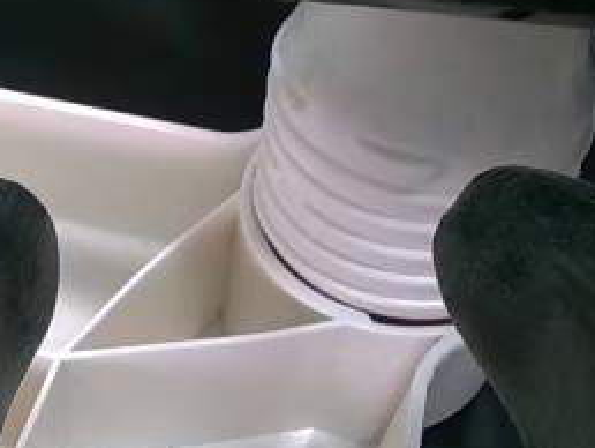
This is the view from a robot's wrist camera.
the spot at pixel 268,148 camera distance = 6 inches
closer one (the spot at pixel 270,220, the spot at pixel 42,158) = the spot at pixel 270,220
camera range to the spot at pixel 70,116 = 8 inches
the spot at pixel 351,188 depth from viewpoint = 6 inches
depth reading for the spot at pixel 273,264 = 6 inches
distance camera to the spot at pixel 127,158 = 8 inches
